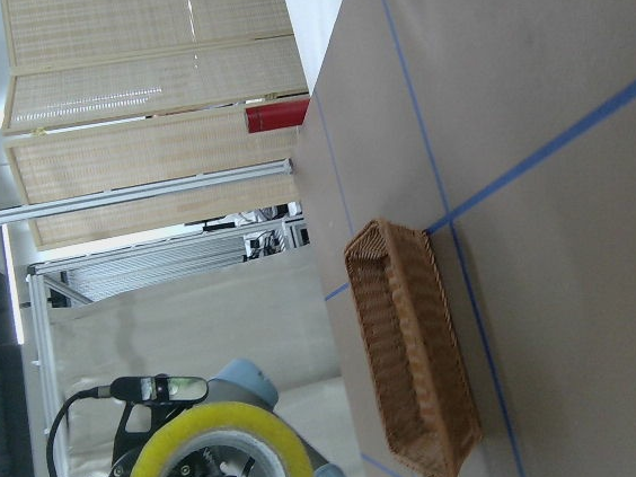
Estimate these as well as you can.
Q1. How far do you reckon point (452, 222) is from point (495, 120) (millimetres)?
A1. about 124 mm

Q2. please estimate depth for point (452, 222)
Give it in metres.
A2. about 0.562 m

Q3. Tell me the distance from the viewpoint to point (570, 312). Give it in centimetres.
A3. about 41.7 cm

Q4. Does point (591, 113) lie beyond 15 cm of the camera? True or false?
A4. true

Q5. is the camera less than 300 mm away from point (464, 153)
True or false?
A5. false

